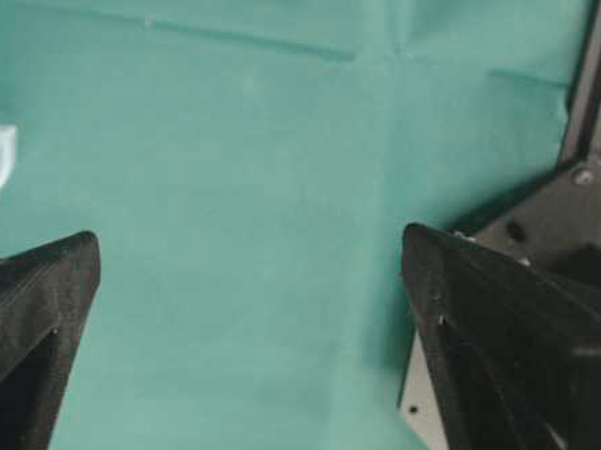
- What's the z-distance of pixel (508, 21) from the camera?
- 394 millimetres.
- Compute the depth of pixel (288, 301) in camera coordinates.
- 445 millimetres.
- Which would the camera see as farther away: pixel (565, 297) or pixel (265, 361)?
- Pixel (265, 361).
- depth from camera for pixel (347, 443)
- 479 millimetres.
